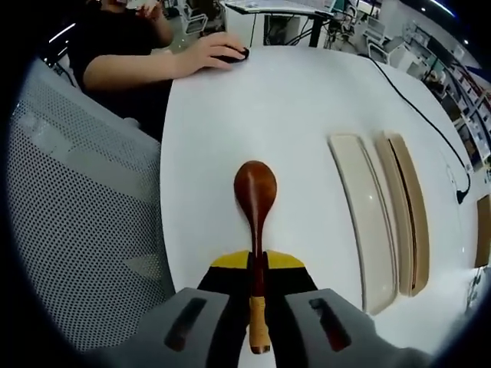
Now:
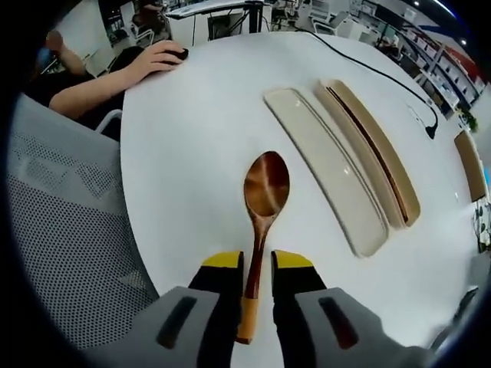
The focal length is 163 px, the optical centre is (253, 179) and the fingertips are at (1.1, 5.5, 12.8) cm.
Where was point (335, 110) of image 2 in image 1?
[388, 164]
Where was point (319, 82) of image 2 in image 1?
[382, 134]
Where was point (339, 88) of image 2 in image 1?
[397, 142]
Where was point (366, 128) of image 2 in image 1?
[407, 182]
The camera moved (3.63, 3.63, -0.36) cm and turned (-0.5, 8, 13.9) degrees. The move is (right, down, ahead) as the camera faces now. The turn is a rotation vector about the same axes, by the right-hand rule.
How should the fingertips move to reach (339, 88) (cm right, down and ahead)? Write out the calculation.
Match in image 1: (397, 142)
Lens distortion: significant, but it mostly cancels in the depth
Without the rotation = (397, 142) rotated by (0.5, -8, -13.9) degrees = (350, 116)
Disparity in y = 116 − 88 = 28 px
Pixels from centre = 116 − 179 = -63 px
Depth = (focal length × move down − pixels from centre × move ahead) ÷ disparity = (163 × 3.63 − (-63) × (-0.36)) ÷ 28 = (591.69 − 22.68) ÷ 28 = 569.01 ÷ 28 = 20.3 cm
Right of the camera ≈ 13.6 cm
Down from the camera ≈ -14.5 cm
Offset = (right, down, depth) − fingertips = (13.6, -14.5, 20.3) − (1.1, 5.5, 12.8) = (12.5, -20.0, 7.5) cm
If I closed now, would that point be between the fingertips? no
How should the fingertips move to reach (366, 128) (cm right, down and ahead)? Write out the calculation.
Match in image 1: (407, 182)
Lens distortion: too large to triangulate
Depth ≈ 18.2 cm
Right of the camera ≈ 15.9 cm
Down from the camera ≈ -7.2 cm
Offset = (right, down, depth) − fingertips = (15.9, -7.2, 18.2) − (1.1, 5.5, 12.8) = (14.8, -12.7, 5.4) cm
If I closed now, would that point be between the fingertips? no
